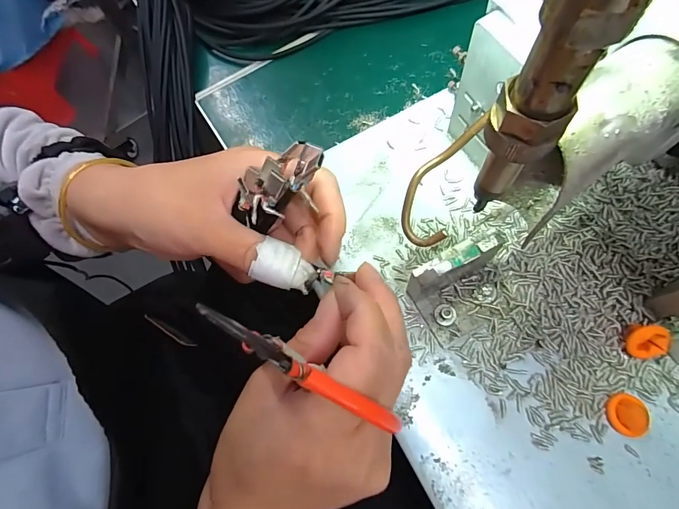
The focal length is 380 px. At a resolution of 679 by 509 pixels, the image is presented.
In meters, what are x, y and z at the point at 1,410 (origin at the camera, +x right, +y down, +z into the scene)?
(-0.157, 0.073, 0.176)

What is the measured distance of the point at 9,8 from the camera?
3.406 ft

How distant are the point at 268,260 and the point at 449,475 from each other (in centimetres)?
14.2

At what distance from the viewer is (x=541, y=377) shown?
20.3 centimetres

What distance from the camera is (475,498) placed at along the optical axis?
18.7 cm

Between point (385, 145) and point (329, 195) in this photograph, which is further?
point (385, 145)

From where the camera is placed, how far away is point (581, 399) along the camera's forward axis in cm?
19.8

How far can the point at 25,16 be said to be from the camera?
3.484 feet

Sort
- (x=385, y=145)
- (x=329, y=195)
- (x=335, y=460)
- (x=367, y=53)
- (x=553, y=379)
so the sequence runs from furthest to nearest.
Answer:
1. (x=367, y=53)
2. (x=385, y=145)
3. (x=553, y=379)
4. (x=329, y=195)
5. (x=335, y=460)

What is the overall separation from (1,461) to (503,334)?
253mm

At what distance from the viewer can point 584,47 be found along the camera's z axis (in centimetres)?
7.2

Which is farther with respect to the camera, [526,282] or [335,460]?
[526,282]

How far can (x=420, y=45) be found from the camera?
0.31 metres

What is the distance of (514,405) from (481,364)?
26 mm

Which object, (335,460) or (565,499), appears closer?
(335,460)

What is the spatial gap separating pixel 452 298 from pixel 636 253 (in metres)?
0.11

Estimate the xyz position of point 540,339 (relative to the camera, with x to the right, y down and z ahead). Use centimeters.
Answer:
(11.3, 4.7, 20.9)

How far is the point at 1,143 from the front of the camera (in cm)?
23.5

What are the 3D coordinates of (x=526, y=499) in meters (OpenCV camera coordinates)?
(0.093, 0.121, 0.185)

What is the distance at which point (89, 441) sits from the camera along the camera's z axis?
0.20 metres

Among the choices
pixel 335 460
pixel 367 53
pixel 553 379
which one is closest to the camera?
pixel 335 460

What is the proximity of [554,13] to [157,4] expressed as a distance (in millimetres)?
364

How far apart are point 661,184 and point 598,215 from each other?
4.6 cm
